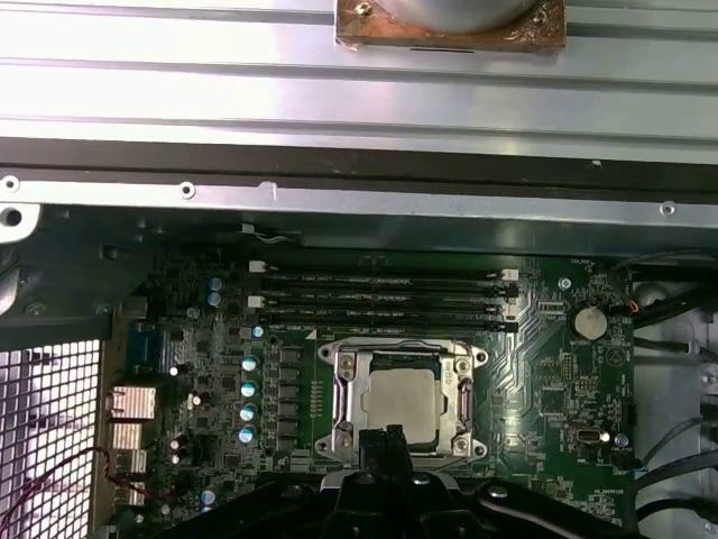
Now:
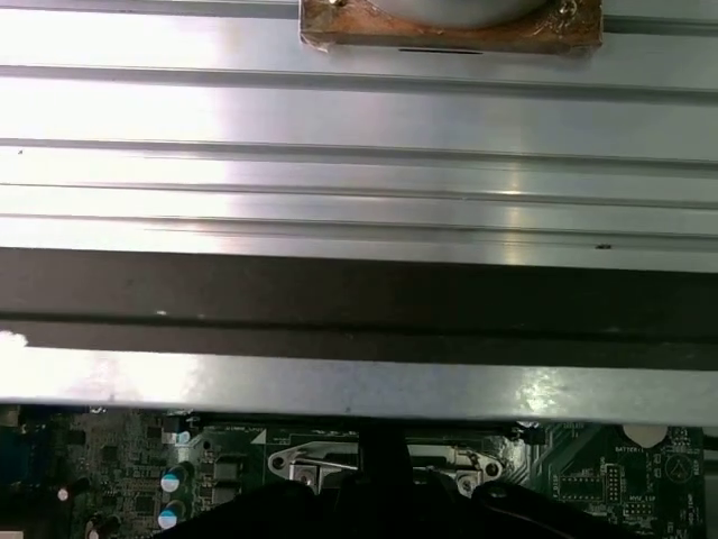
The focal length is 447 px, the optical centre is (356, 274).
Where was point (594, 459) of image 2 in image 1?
[554, 350]
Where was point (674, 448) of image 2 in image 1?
[613, 342]
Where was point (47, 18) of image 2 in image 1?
[140, 24]
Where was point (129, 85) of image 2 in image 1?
[203, 76]
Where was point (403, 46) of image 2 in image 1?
[414, 46]
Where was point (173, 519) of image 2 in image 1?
[251, 390]
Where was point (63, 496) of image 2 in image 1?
[173, 372]
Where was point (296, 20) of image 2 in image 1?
[332, 26]
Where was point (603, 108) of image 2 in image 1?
[566, 94]
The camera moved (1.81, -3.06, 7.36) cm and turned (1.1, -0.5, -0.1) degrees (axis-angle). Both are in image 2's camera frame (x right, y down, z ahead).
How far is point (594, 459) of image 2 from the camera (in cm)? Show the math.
In image 1: (554, 350)
Lens distortion: small
Corrected for the turn = (554, 350) rotated by (-1.1, 0.5, 0.1) degrees = (559, 360)
Disparity in y = 360 − 459 = -99 px
Pixels from centre = 360 − 274 = 86 px
Depth = (focal length × move down − pixels from centre × move ahead) ÷ disparity = (447 × (-3.06) − 86 × 7.36) ÷ (-99) = (-1367.82 − 632.96) ÷ (-99) = -2000.78 ÷ (-99) = 20.2 cm
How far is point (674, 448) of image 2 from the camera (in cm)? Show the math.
In image 1: (613, 342)
Lens distortion: small
Corrected for the turn = (613, 342) rotated by (-1.1, 0.5, 0.1) degrees = (619, 352)
Disparity in y = 352 − 448 = -96 px
Pixels from centre = 352 − 274 = 78 px
Depth = (focal length × move down − pixels from centre × move ahead) ÷ disparity = (447 × (-3.06) − 78 × 7.36) ÷ (-96) = (-1367.82 − 574.08) ÷ (-96) = -1941.9 ÷ (-96) = 20.2 cm
